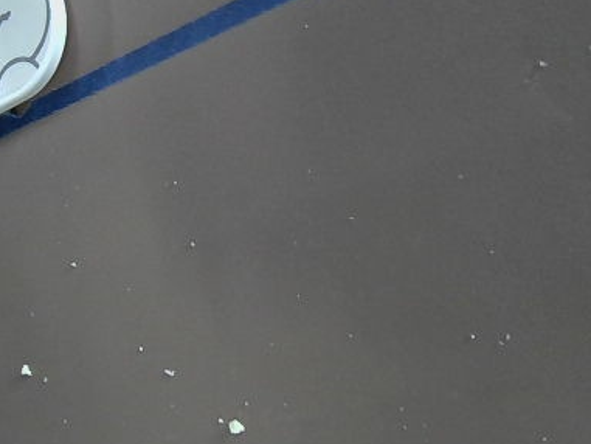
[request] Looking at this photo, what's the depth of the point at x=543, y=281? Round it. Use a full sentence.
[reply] In this image, the depth of the point at x=543, y=281 is roughly 10 inches.
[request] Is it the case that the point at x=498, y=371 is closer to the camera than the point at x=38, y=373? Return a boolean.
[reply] true
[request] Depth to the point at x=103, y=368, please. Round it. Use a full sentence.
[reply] From the look of it, the point at x=103, y=368 is 13 inches from the camera.
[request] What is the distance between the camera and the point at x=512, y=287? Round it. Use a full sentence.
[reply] Looking through the camera, the point at x=512, y=287 is about 10 inches away.
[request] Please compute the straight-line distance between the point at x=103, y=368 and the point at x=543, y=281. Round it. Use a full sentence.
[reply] The vector from the point at x=103, y=368 to the point at x=543, y=281 has a length of 8 inches.
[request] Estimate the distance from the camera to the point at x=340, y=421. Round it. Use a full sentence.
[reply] From the viewpoint of this photo, the point at x=340, y=421 is 11 inches away.
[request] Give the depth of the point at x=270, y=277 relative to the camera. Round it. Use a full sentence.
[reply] The z-distance from the camera to the point at x=270, y=277 is 11 inches.
